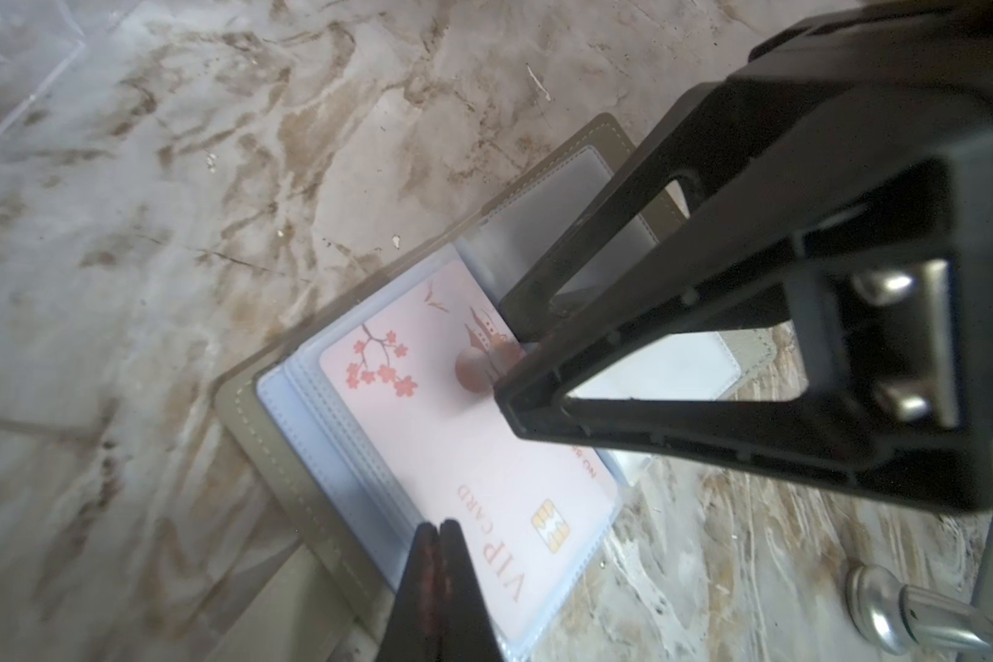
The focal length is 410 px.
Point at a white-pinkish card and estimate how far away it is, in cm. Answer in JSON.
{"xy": [527, 495], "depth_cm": 11.8}
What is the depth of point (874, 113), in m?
0.058
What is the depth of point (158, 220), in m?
0.111
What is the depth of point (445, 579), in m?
0.075
